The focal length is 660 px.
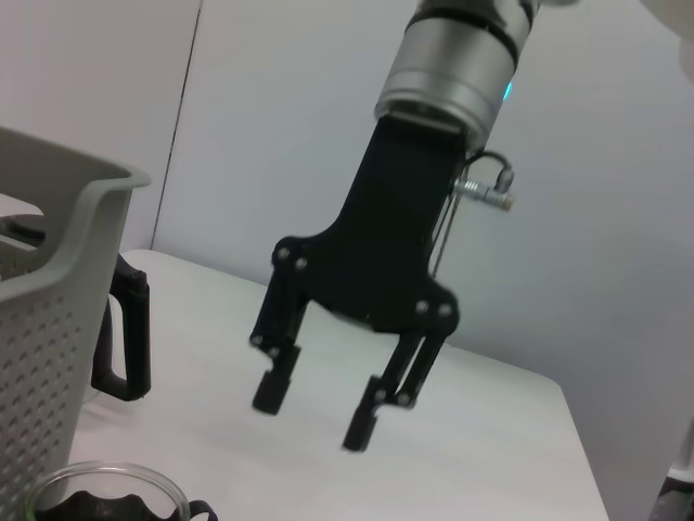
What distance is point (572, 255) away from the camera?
832 millimetres

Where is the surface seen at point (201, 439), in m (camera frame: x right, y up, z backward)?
(-0.100, -0.126, -0.479)

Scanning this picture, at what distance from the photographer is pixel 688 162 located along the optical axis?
0.793m

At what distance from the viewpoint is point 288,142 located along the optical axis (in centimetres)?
87.0

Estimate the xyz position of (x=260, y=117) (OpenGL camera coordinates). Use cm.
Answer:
(-10.4, 19.3, -87.1)

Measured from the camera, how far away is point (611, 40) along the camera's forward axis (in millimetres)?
785

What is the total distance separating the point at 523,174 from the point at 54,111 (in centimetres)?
53.8

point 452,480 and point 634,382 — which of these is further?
point 634,382

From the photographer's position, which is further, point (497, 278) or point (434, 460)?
point (497, 278)

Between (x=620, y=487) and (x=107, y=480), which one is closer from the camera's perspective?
(x=107, y=480)

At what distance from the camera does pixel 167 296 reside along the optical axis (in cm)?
75.1

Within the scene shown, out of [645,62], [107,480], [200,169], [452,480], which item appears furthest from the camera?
[200,169]

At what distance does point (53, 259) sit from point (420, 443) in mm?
380

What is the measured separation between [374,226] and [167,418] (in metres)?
0.265

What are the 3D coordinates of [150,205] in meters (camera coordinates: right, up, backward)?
(-0.257, 0.079, -0.898)

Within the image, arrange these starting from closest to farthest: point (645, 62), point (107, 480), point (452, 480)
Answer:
point (107, 480), point (452, 480), point (645, 62)

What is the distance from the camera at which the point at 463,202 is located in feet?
2.767

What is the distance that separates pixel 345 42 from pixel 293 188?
0.195m

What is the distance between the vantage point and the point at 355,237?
318mm

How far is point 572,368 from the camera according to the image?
0.855 metres

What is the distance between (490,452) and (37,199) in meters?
0.423

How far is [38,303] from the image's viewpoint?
27.4 cm

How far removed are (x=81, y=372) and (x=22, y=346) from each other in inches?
2.59
